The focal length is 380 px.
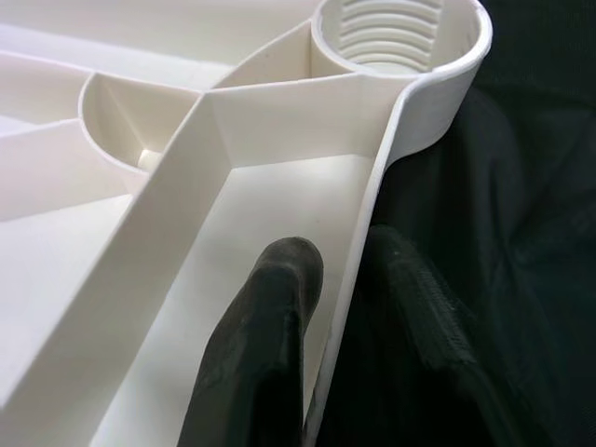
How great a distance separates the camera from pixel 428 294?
65 millimetres

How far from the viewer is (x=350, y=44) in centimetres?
16.1

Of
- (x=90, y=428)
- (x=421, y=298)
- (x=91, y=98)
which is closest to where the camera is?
(x=421, y=298)

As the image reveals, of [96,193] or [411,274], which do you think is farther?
[96,193]

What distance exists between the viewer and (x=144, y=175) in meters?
0.138

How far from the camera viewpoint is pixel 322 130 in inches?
5.49

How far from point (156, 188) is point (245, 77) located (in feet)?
0.210

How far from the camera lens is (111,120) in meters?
0.145

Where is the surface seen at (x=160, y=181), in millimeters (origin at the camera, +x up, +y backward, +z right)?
(14, -117, -44)

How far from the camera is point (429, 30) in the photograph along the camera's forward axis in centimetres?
14.1

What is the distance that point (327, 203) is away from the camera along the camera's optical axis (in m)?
0.140

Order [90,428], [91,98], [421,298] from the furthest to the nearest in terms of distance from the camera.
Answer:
1. [91,98]
2. [90,428]
3. [421,298]

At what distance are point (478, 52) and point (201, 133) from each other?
9.6cm

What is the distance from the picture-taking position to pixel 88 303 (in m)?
0.097

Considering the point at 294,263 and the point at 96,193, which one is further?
the point at 96,193

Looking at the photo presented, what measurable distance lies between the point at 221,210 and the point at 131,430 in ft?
0.251

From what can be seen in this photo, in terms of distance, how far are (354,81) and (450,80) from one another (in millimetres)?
30

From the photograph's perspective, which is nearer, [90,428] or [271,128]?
[90,428]

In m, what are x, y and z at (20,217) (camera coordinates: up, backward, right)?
(0.003, -0.157, -0.119)

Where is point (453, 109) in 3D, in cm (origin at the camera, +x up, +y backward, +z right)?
(4.1, -13.2, 5.4)

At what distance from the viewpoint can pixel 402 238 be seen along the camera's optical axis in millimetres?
83

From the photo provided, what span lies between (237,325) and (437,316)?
1.30 inches

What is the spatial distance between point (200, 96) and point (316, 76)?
0.046 meters
